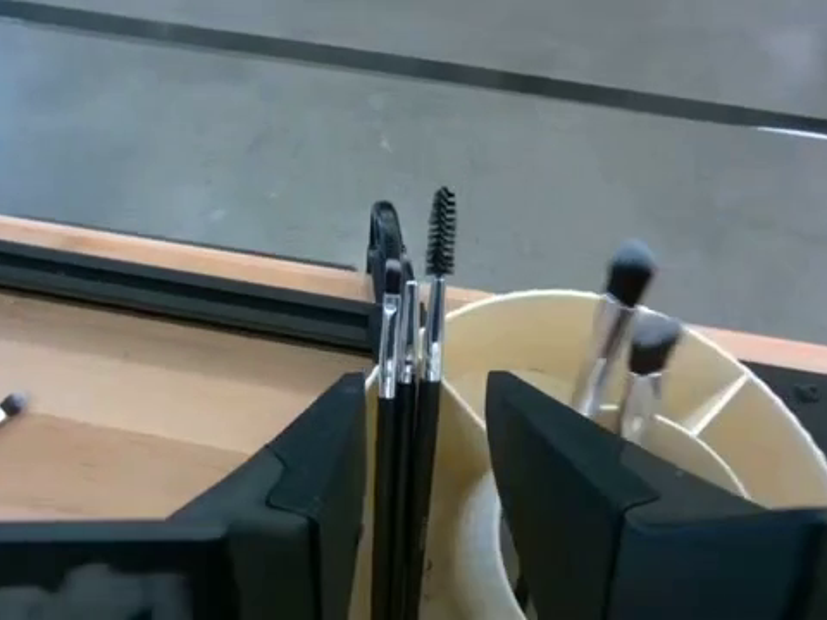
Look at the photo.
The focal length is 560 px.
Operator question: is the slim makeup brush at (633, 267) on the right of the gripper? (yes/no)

Yes.

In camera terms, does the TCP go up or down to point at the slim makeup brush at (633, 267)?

Up.

